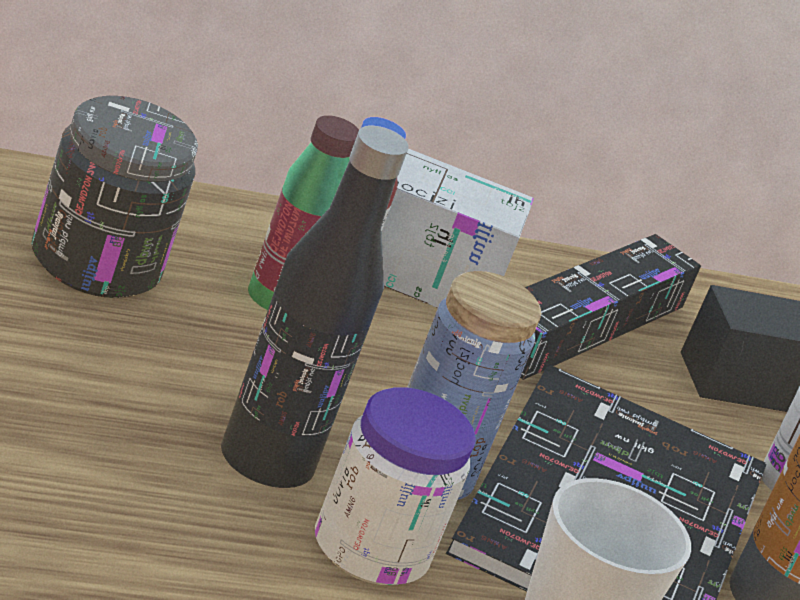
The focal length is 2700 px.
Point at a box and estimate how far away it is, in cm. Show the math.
Location: (607, 299)
Edge pixels: (584, 263), (617, 336)
Size in pixels = √((617 - 584)² + (336 - 263)²) = 80 px
Actual size ≈ 5.6 cm
Depth = focal length · actual size / size in pixels = 2700 · 5.6 / 80 = 189.0 cm
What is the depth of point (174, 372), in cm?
169.0
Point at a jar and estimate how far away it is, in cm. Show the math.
Location: (395, 486)
Edge pixels: (359, 578), (432, 394)
Size in pixels = √((432 - 359)² + (578 - 394)²) = 198 px
Actual size ≈ 11.5 cm
Depth = focal length · actual size / size in pixels = 2700 · 11.5 / 198 = 156.8 cm
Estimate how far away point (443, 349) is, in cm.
160.8
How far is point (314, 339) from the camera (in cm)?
156.6
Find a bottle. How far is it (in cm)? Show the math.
Location: (316, 324)
Edge pixels: (275, 288), (370, 322)
Size in pixels = √((370 - 275)² + (322 - 288)²) = 101 px
Actual size ≈ 5.9 cm
Depth = focal length · actual size / size in pixels = 2700 · 5.9 / 101 = 157.7 cm
